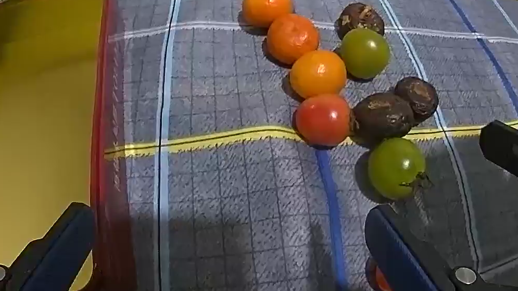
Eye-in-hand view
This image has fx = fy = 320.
Vertical direction in the photo, the large green tomato at (397,162) to the small red tomato at (321,117): up.
To bring the large green tomato at (397,162) to the horizontal middle of the image, push it to the left.
